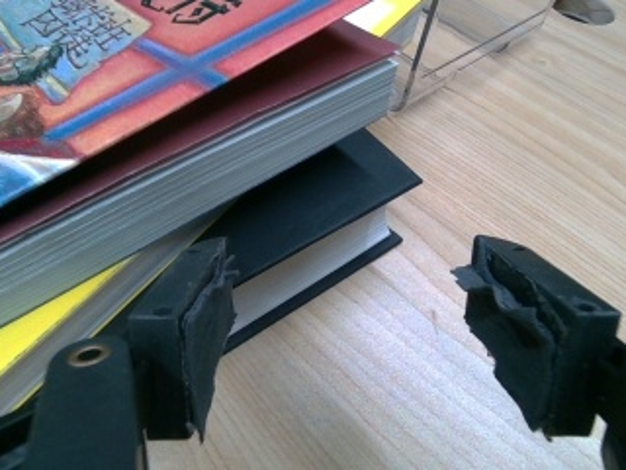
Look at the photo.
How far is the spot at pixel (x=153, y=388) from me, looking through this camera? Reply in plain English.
It's roughly 2.6 in from the lens.

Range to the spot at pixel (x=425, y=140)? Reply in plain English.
8.6 in from the camera.

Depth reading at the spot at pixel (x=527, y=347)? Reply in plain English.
Its depth is about 2.9 in.

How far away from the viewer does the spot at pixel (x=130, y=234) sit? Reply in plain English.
Looks like 3.9 in.

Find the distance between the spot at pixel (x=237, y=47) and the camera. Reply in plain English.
That's 3.6 in.

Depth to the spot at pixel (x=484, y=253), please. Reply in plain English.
3.6 in or so.

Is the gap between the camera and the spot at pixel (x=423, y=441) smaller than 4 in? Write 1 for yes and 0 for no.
0

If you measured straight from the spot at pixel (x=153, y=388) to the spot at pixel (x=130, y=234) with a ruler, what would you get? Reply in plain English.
Best guess: 1.7 in.

